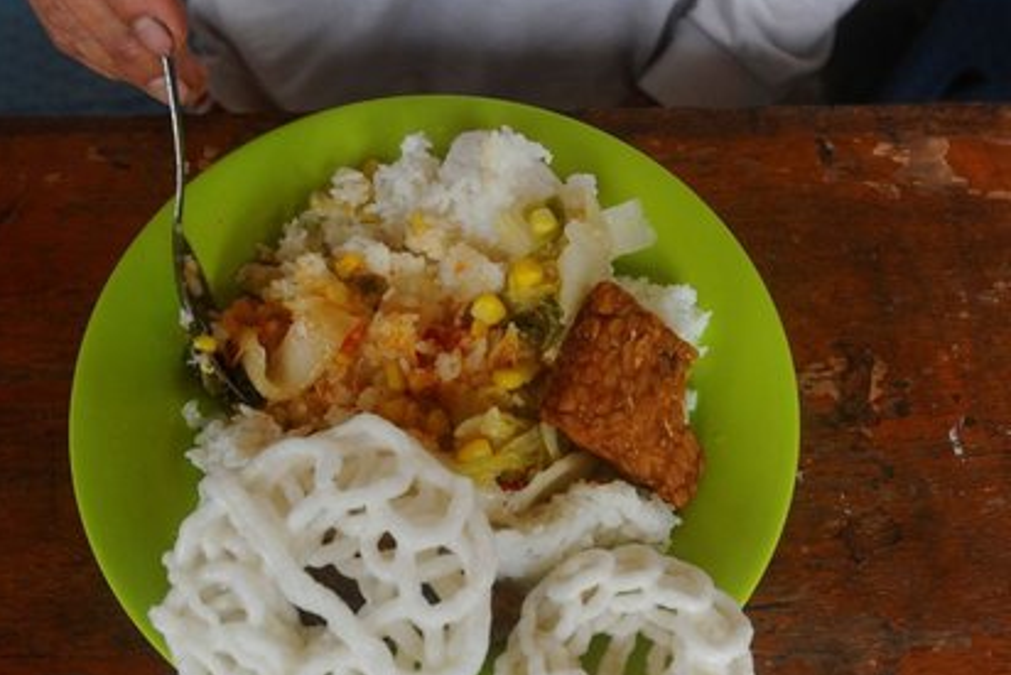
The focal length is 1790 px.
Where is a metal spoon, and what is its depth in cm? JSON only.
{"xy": [197, 281], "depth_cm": 58.1}
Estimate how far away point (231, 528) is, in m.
0.486
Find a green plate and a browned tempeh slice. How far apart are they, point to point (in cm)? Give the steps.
Green plate: pixel (258, 209), depth ~ 60.3 cm
Browned tempeh slice: pixel (626, 393), depth ~ 54.8 cm
Offset across the image ~ 13.3 cm
Depth offset = 60.3 - 54.8 = 5.5 cm
Total distance = sqrt(offset across the image**2 + depth offset**2) = sqrt(13.3**2 + 5.5**2) = 14.4 cm
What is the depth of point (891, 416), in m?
0.619
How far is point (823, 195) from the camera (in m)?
0.650
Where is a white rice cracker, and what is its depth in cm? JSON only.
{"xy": [327, 597], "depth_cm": 47.4}
